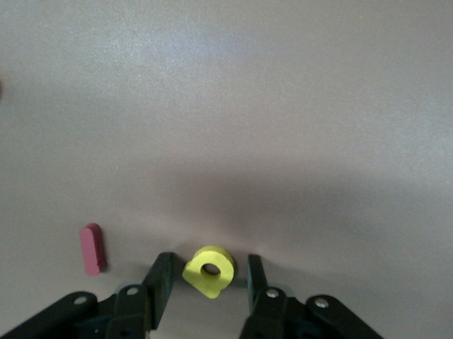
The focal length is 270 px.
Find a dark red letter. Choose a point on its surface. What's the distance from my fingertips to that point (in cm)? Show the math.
Where the fingertips would meet: at (210, 270), depth ≈ 16.4 cm
Dark red letter: at (93, 248), depth ≈ 14.9 cm
Forward = object depth - fingertip depth = 14.9 - 16.4 = -1.5 cm
Right of the fingertips ≈ -6.3 cm
Down from the fingertips ≈ -1.7 cm
Distance = √(forward² + right² + down²) = √((-1.5)² + (-6.3)² + (-1.7)²) = 6.7 cm
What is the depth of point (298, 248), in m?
0.153
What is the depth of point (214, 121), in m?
0.143
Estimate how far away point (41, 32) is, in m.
0.138
